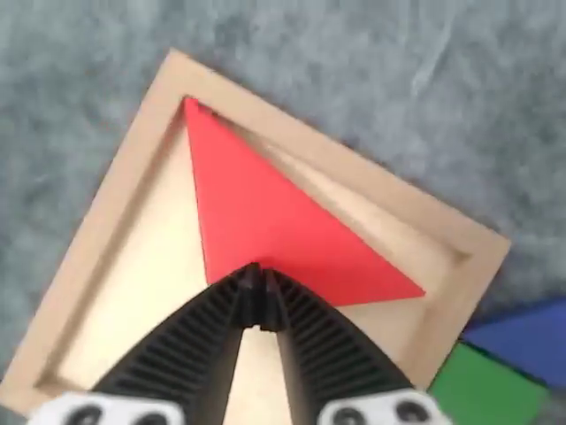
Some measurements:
Prompt: Which is farther out, the spot at pixel (x=123, y=322) or the spot at pixel (x=317, y=302)? Reply in plain English.
Response: Between the spot at pixel (x=123, y=322) and the spot at pixel (x=317, y=302), the one lying at greater depth is the spot at pixel (x=123, y=322).

Prompt: Find the depth of the square wooden tray seen at (x=130, y=169). I need it in cm. Reply in plain English.
Response: From the viewpoint of this photo, the square wooden tray seen at (x=130, y=169) is 12.3 centimetres away.

Prompt: From the camera, how far is the spot at pixel (x=458, y=328)? I need it in cm. Reply in plain English.
Response: In this image, the depth of the spot at pixel (x=458, y=328) is roughly 12.9 centimetres.

Prompt: what is distance of the spot at pixel (x=534, y=411) to the camera
I need it in cm. Reply in plain English.
Response: Seen from the camera, the spot at pixel (x=534, y=411) lies at a depth of 13.2 centimetres.

Prompt: Tell me the distance from the viewpoint to the spot at pixel (x=85, y=375). I need it in cm. Reply in plain English.
Response: The spot at pixel (x=85, y=375) is at a depth of 13.3 centimetres.

Prompt: How far does the square wooden tray seen at (x=130, y=169) sit from the spot at pixel (x=85, y=375)? I need it in cm. Reply in plain English.
Response: From the spot at pixel (x=85, y=375) to the square wooden tray seen at (x=130, y=169) it is 7.1 centimetres.

Prompt: How far does the camera sit from the spot at pixel (x=25, y=301)? I need it in cm. Reply in plain English.
Response: Measured from the camera, the spot at pixel (x=25, y=301) is 13.4 centimetres away.

